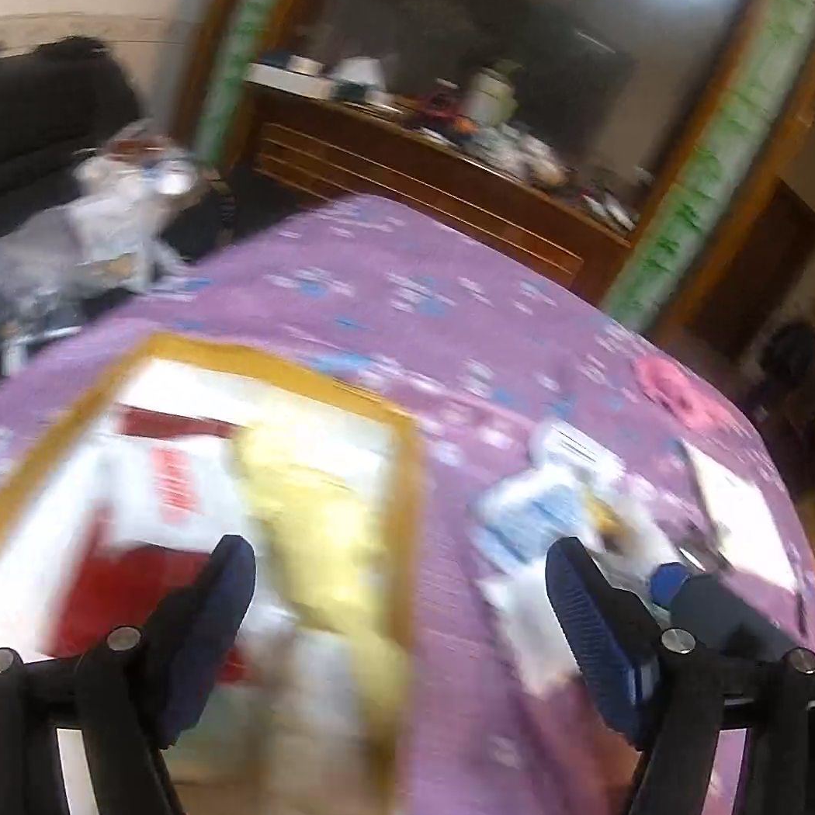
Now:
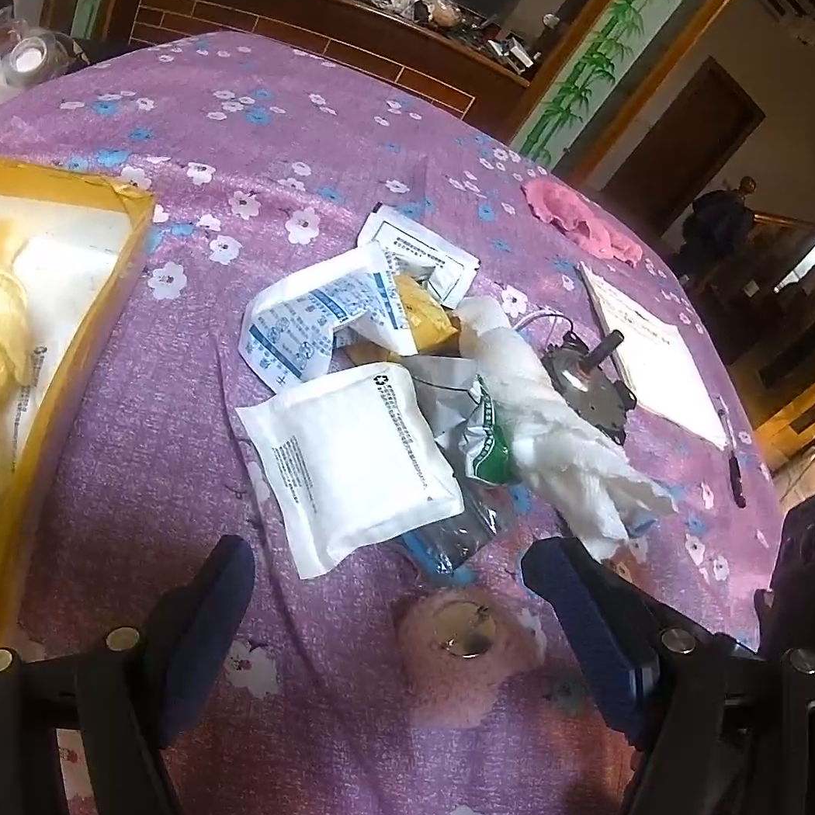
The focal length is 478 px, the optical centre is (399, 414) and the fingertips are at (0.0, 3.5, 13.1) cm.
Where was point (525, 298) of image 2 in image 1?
[648, 482]
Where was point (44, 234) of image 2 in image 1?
[322, 429]
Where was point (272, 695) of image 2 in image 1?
[521, 768]
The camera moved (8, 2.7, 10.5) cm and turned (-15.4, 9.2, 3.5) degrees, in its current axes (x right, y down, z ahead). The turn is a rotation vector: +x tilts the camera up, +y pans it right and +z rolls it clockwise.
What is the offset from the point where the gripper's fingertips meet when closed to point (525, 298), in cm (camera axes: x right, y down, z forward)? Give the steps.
In image 1: (648, 482)
Lens distortion: too large to triangulate
Depth by eye ≈ 35.0 cm
Right of the camera ≈ 9.7 cm
Down from the camera ≈ -8.9 cm
Offset = (right, down, depth) − fingertips = (9.7, -8.9, 35.0) − (0.0, 3.5, 13.1) = (9.7, -12.4, 21.9) cm
Would the fingertips close on that exact spot? no
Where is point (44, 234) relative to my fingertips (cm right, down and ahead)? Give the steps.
In image 1: (322, 429)
Lens distortion: too large to triangulate
Depth by eye ≈ 18.9 cm
Right of the camera ≈ -18.9 cm
Down from the camera ≈ -9.6 cm
Offset = (right, down, depth) − fingertips = (-18.9, -9.6, 18.9) − (0.0, 3.5, 13.1) = (-18.9, -13.1, 5.8) cm
Would the fingertips close on that exact spot? no
